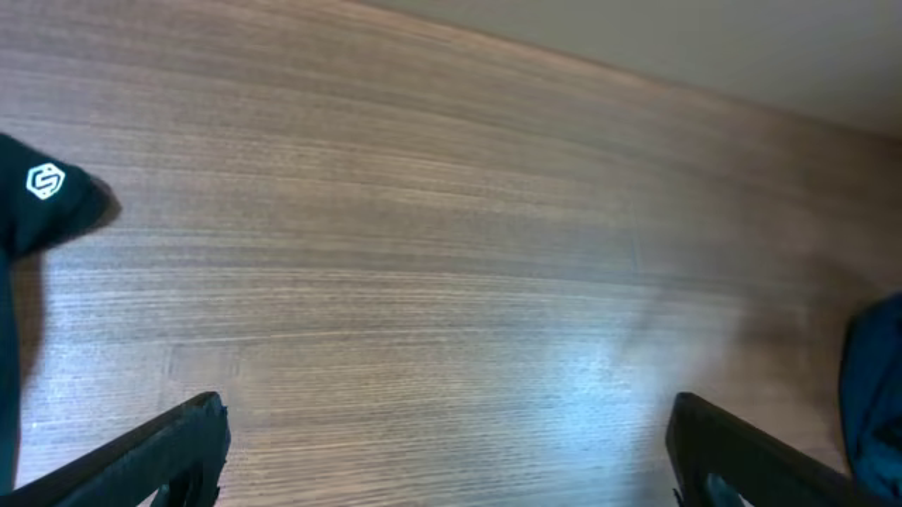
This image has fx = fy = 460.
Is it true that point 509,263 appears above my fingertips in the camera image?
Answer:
Yes.
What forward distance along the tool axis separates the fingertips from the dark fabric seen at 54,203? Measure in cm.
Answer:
About 16.6cm.
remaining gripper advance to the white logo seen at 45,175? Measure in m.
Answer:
Estimated 0.172m.
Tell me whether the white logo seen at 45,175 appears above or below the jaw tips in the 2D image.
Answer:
In the 2D image, the white logo seen at 45,175 is above the jaw tips.
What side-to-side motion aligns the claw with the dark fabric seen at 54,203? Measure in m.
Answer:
Around 0.220m to the left.
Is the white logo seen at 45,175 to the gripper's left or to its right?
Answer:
Left.
